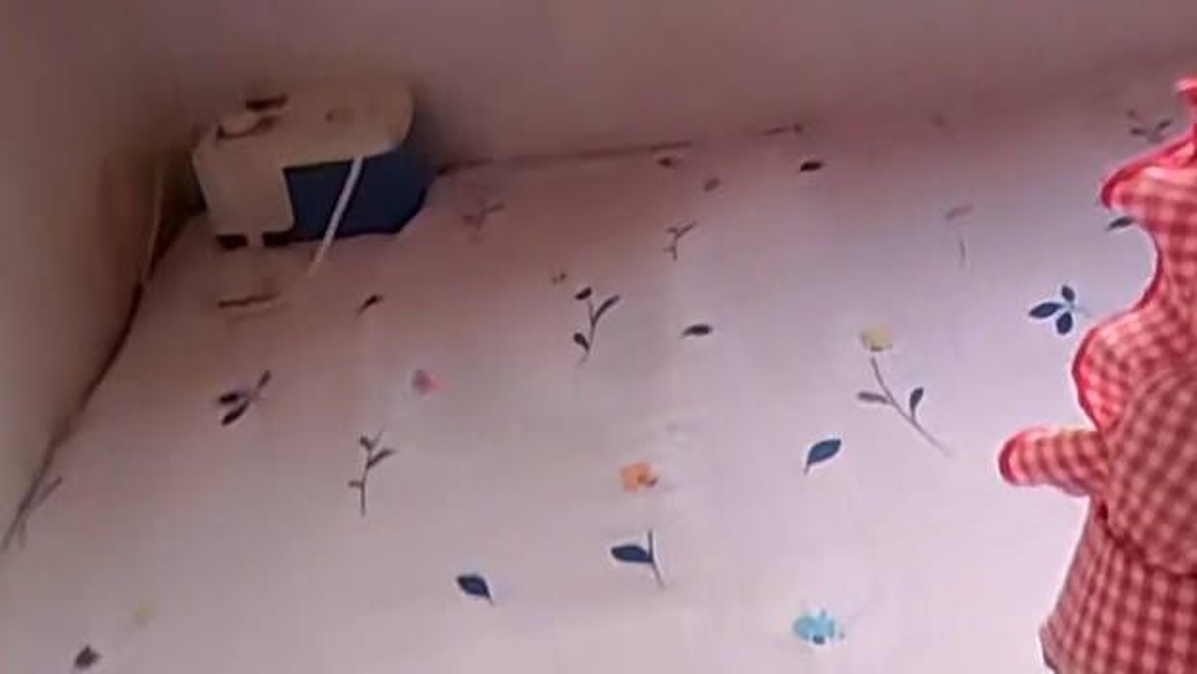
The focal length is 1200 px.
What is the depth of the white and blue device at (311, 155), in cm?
99.5
